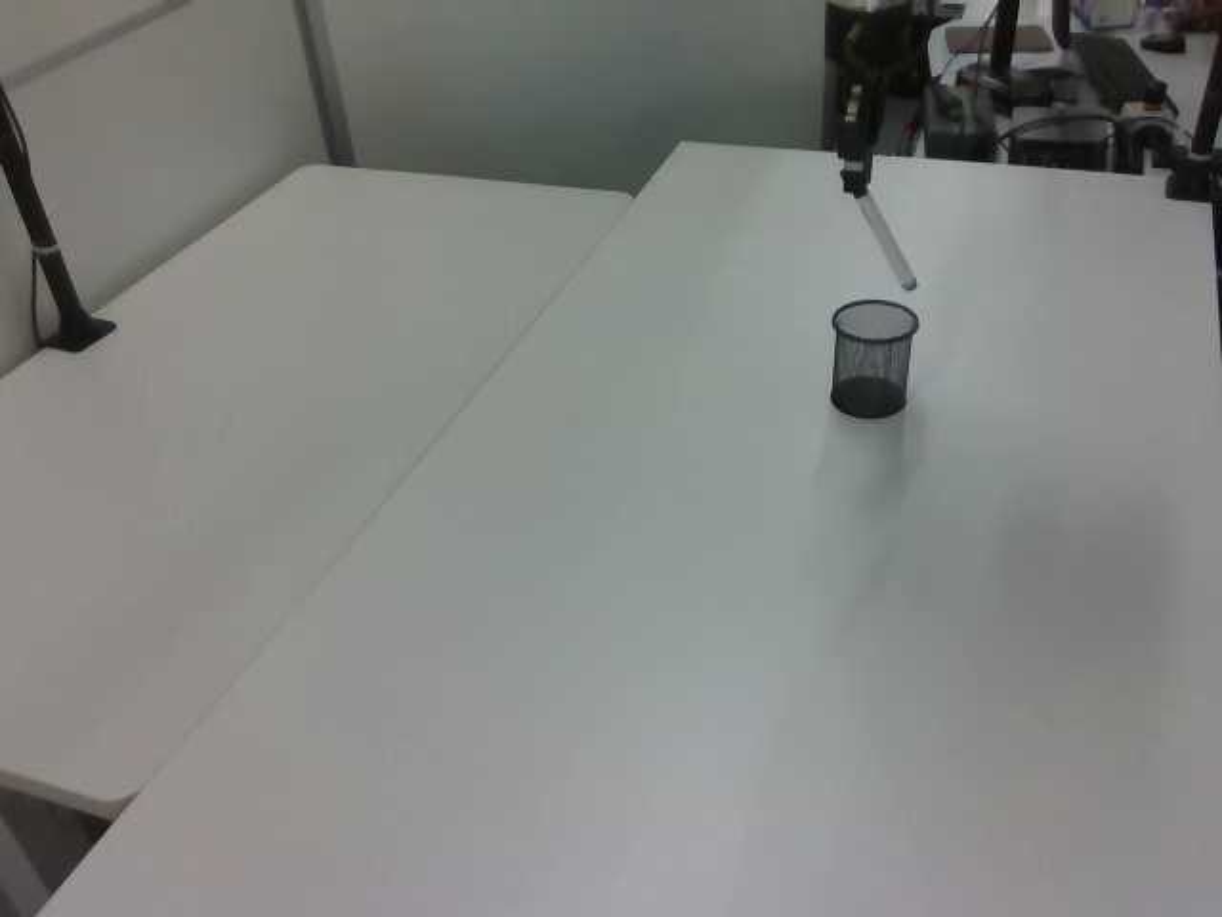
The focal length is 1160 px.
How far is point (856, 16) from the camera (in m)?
1.019
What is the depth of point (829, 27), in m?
1.029
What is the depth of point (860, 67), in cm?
102.4
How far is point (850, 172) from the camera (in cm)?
110.6
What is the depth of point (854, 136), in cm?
104.7
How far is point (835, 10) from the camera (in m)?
1.025
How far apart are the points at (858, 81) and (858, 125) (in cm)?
3.9
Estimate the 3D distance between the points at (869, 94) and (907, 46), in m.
0.052
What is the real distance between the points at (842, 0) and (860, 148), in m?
0.130
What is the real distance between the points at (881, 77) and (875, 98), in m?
0.031
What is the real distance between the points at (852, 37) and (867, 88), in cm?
4.7
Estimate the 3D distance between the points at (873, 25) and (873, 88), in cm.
6.5
